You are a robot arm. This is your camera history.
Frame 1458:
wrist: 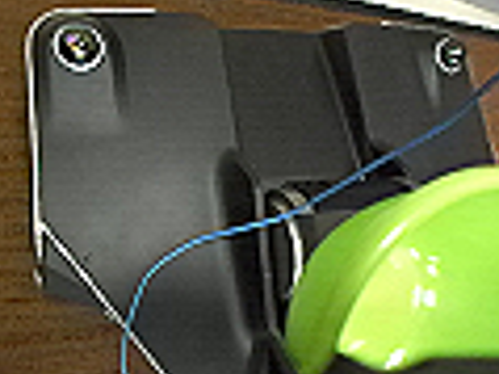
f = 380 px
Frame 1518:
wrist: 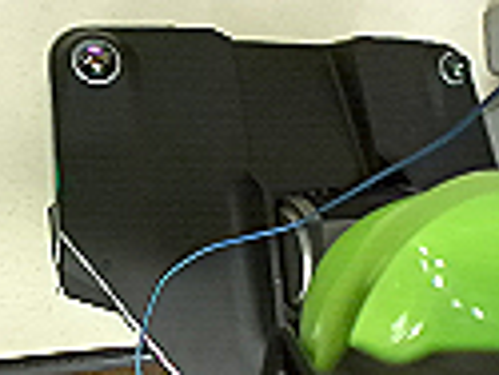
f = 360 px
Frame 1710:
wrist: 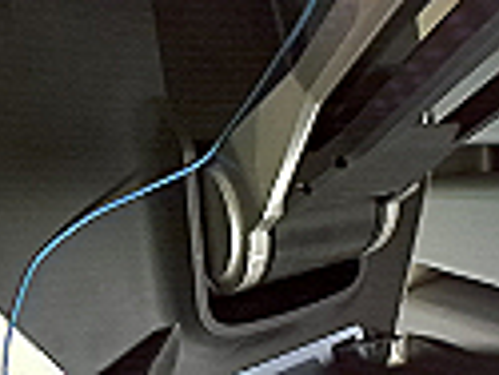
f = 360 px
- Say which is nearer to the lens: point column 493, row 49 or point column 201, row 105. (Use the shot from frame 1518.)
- Point column 201, row 105.
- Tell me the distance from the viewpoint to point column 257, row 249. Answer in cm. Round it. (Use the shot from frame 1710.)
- 28 cm.
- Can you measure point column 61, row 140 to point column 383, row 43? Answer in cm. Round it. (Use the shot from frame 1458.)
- 47 cm.
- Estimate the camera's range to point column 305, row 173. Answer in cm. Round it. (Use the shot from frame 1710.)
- 25 cm.
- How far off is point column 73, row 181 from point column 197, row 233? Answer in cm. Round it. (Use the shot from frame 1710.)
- 11 cm.
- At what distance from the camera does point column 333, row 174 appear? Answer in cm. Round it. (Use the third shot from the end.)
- 53 cm.
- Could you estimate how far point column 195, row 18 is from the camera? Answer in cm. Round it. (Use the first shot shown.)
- 47 cm.
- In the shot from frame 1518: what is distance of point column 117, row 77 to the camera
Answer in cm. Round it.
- 42 cm.
